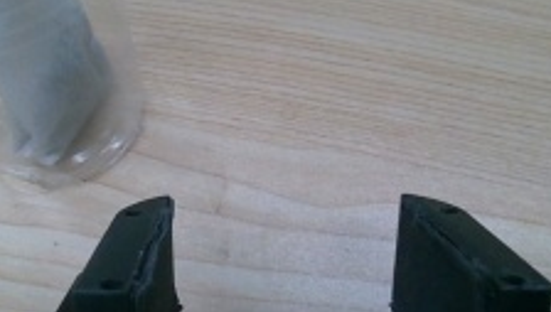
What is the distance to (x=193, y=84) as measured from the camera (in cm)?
16.1

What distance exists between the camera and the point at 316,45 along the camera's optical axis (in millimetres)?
170

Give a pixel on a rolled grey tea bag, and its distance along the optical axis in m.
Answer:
[25,52], 0.117 m

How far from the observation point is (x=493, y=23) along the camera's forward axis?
17.5 cm

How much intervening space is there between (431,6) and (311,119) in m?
0.061

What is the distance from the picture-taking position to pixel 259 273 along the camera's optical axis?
125 mm

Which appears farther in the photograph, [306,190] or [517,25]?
[517,25]

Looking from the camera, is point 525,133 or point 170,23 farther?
point 170,23

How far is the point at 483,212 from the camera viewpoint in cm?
13.5

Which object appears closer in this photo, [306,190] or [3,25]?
[3,25]

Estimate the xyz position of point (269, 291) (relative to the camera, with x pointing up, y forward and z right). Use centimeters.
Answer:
(-3.2, 12.3, -0.2)

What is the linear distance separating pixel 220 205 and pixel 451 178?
0.060 m

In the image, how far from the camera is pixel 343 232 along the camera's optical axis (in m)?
0.132

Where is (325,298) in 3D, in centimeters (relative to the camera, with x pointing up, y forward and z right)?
(-3.3, 12.2, 1.1)

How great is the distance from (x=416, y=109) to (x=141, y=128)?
0.078 meters

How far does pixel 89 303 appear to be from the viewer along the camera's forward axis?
0.216ft

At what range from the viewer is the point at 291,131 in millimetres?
150
